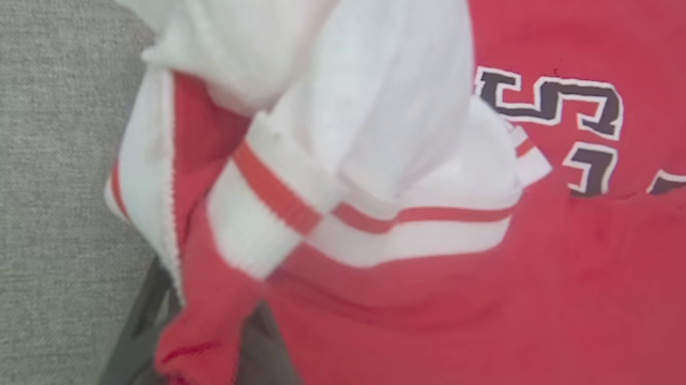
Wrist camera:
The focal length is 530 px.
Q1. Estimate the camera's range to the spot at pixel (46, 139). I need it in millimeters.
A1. 136 millimeters

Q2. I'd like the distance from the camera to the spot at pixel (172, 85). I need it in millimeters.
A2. 85 millimeters

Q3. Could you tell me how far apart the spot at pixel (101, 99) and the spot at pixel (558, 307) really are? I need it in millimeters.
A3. 162 millimeters

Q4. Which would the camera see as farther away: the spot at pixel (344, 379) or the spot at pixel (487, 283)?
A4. The spot at pixel (487, 283)

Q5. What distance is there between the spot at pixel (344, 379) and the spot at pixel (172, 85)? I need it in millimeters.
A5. 101 millimeters

